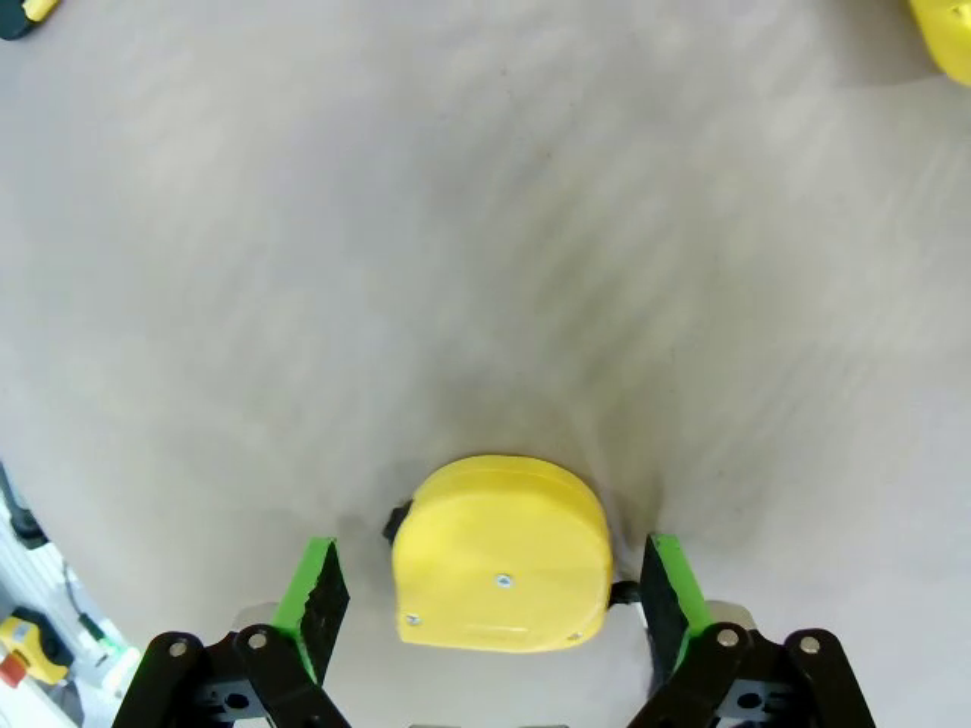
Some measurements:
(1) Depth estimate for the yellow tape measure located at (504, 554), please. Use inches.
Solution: I'd estimate 5 in.
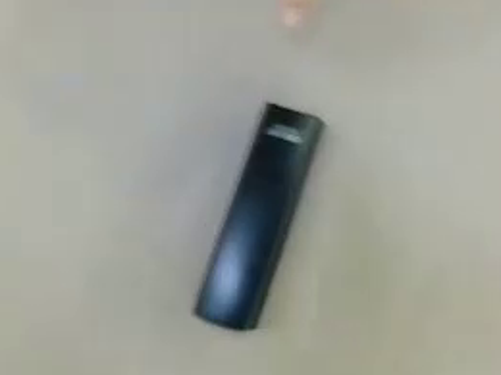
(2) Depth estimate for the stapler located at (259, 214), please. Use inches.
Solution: I'd estimate 13 in.
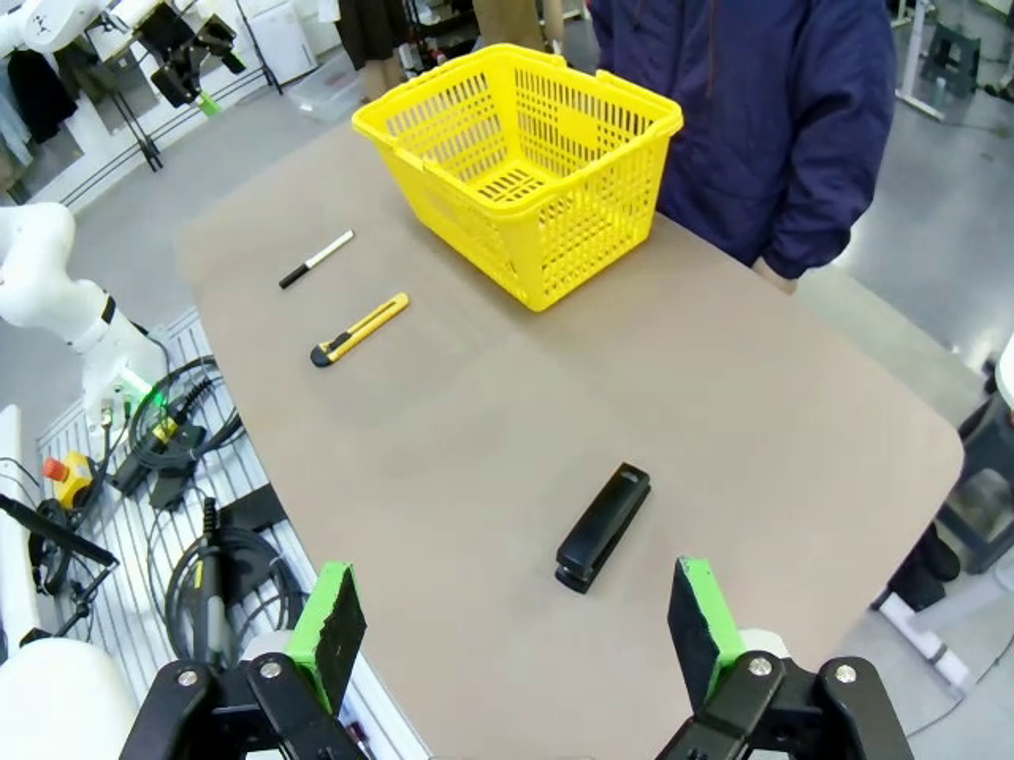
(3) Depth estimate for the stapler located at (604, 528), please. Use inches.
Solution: I'd estimate 18 in.
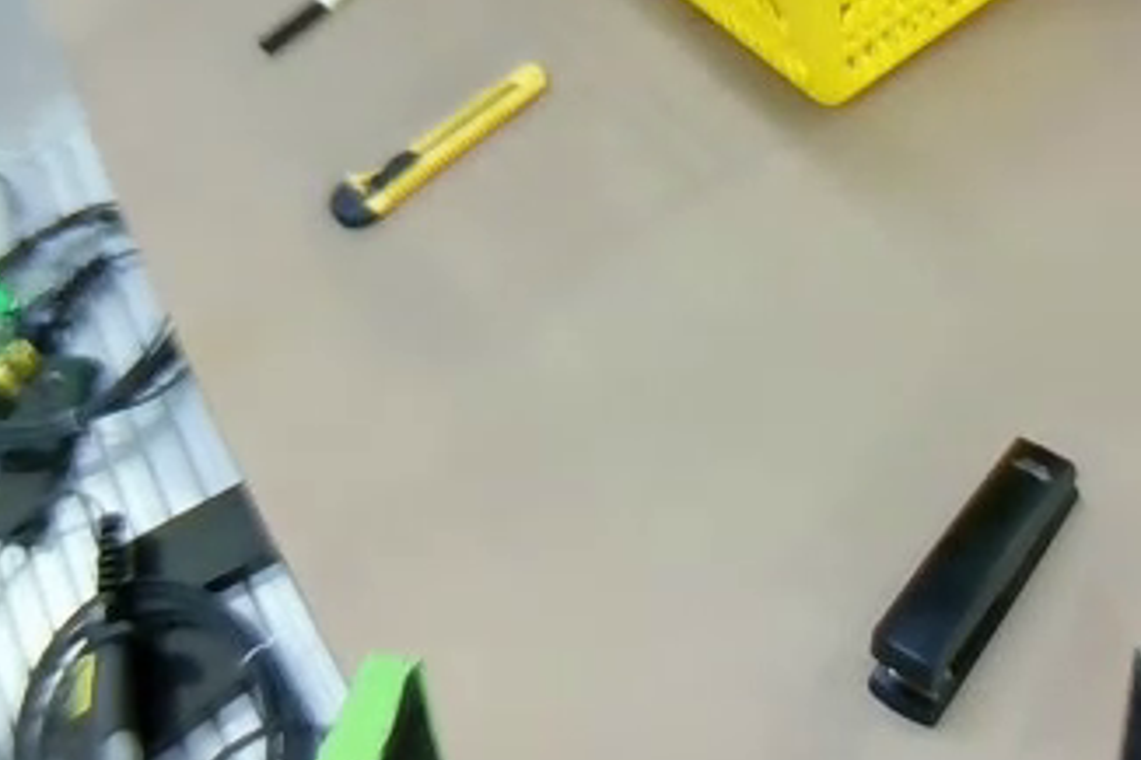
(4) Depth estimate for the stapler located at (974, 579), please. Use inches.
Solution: I'd estimate 19 in.
